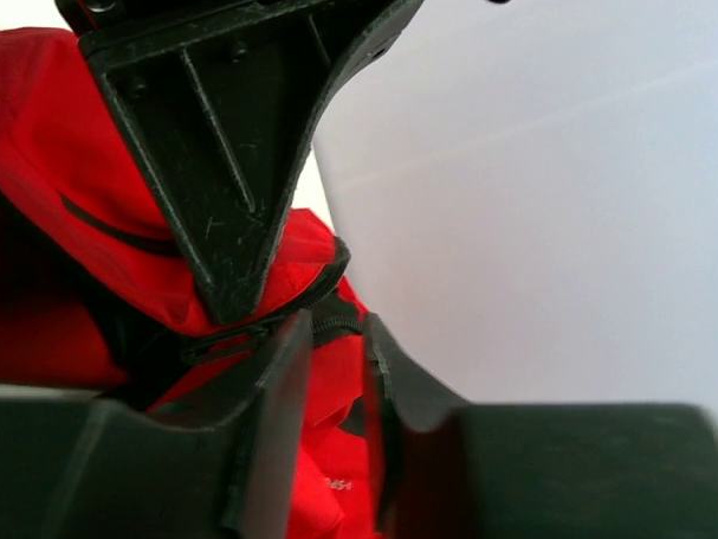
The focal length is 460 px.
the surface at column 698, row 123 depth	627 millimetres
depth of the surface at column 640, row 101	652 millimetres
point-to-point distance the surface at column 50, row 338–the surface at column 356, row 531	333 millimetres
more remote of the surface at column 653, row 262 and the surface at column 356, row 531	the surface at column 653, row 262
